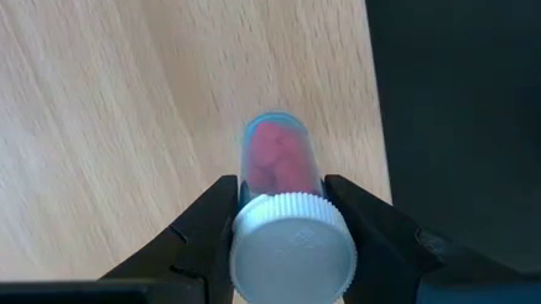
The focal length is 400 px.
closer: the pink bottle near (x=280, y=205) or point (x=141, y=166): pink bottle near (x=280, y=205)
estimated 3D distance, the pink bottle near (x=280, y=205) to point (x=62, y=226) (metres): 0.114
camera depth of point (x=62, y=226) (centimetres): 15.6
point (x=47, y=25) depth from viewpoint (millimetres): 124
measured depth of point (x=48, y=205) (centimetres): 15.2
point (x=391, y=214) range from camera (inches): 3.3
